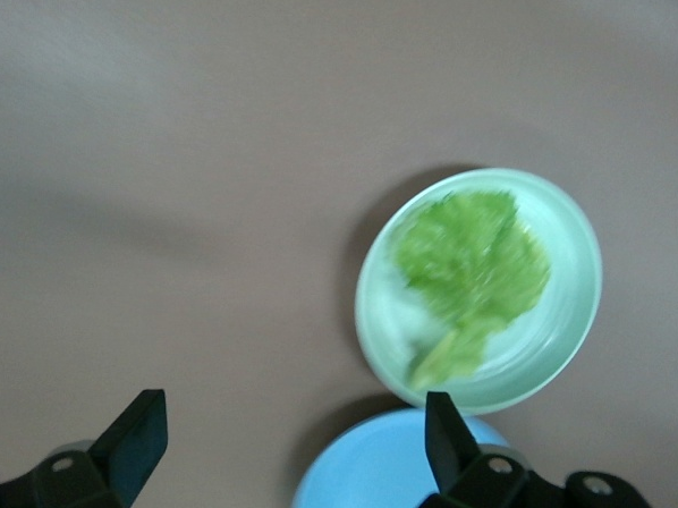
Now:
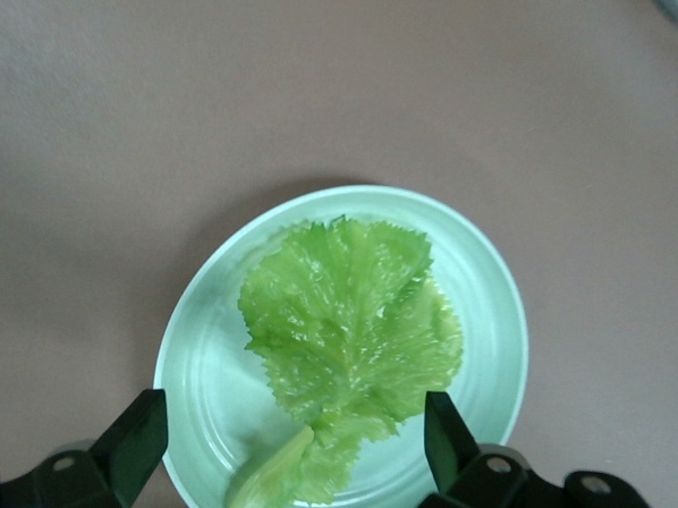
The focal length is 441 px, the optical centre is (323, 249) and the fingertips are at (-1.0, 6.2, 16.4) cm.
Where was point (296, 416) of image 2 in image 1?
[443, 323]
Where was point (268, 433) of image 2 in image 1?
[427, 337]
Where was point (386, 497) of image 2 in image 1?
[510, 370]
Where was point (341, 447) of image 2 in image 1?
[476, 339]
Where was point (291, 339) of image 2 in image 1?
[431, 277]
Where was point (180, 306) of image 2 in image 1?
[362, 273]
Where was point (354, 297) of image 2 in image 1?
[467, 244]
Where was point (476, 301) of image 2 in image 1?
[554, 231]
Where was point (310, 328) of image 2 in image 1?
[442, 268]
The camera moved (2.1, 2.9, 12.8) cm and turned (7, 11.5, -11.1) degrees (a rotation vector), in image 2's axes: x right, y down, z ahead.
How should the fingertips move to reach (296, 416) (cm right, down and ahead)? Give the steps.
In image 1: (443, 323)
Lens distortion: small
Without the rotation = (443, 323) rotated by (-7, -11.5, 11.1) degrees = (333, 390)
Shift in x = 333 − 296 = 37 px
Pixels from centre = 333 − 323 = 10 px
Depth = (focal length × move right − pixels from centre × move ahead) / shift = (441 × 2.1 − 10 × 12.8) / 37 = (926.1 − 128) / 37 = 798.1 / 37 = 21.6 cm
Right of the camera = (x − centre x) × depth / focal length = (296 − 323) × 21.6 / 441 = -1.3 cm
Down from the camera = (y − centre y) × depth / focal length = (416 − 249) × 21.6 / 441 = 8.2 cm
Offset = (right, down, depth) − fingertips = (-1.3, 8.2, 21.6) − (-1.0, 6.2, 16.4) = (-0.3, 2.0, 5.2) cm
Is that point where the fingertips would close? no
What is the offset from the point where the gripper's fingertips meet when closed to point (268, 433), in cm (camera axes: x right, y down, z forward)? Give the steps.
In image 1: (427, 337)
Lens distortion: small
Without the rotation = (427, 337) rotated by (-7, -11.5, 11.1) degrees = (315, 402)
Shift in x = 315 − 268 = 47 px
Pixels from centre = 315 − 323 = -8 px
Depth = (focal length × move right − pixels from centre × move ahead) / shift = (441 × 2.1 − (-8) × 12.8) / 47 = (926.1 − (-102.4)) / 47 = 1028.5 / 47 = 21.9 cm
Right of the camera = (x − centre x) × depth / focal length = (268 − 323) × 21.9 / 441 = -2.7 cm
Down from the camera = (y − centre y) × depth / focal length = (433 − 249) × 21.9 / 441 = 9.1 cm
Offset = (right, down, depth) − fingertips = (-2.7, 9.1, 21.9) − (-1.0, 6.2, 16.4) = (-1.7, 2.9, 5.5) cm
Is that point where the fingertips would close? no
